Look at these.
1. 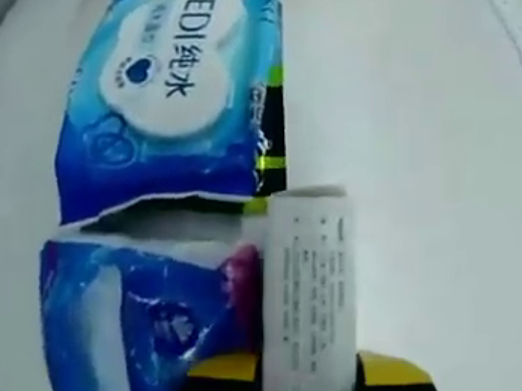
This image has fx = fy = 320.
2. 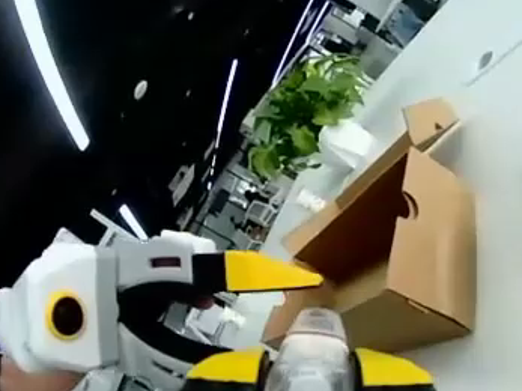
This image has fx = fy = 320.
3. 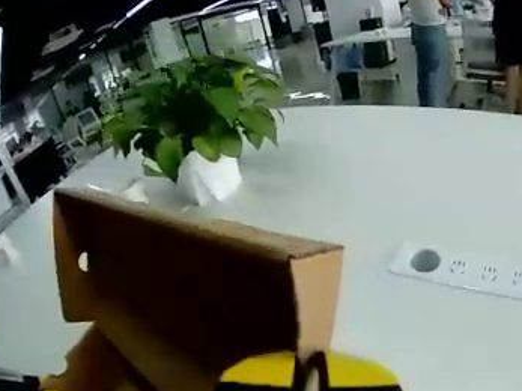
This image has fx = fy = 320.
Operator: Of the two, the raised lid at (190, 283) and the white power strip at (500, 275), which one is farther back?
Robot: the white power strip
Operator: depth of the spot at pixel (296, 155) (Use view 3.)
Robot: ~0.756 m
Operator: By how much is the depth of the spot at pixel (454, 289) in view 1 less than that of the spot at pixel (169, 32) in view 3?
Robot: 5.366 m
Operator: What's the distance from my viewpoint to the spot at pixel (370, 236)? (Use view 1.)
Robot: ~0.155 m
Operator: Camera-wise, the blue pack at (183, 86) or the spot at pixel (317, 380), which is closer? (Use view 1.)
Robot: the spot at pixel (317, 380)
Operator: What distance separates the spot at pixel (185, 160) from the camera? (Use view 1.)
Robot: ~0.134 m
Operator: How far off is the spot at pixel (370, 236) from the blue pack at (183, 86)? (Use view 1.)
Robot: ~0.121 m
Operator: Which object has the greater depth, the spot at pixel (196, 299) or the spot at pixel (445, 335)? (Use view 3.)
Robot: the spot at pixel (445, 335)
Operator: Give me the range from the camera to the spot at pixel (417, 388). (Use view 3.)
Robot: ~0.236 m
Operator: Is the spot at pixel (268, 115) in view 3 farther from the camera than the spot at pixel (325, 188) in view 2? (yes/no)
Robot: no
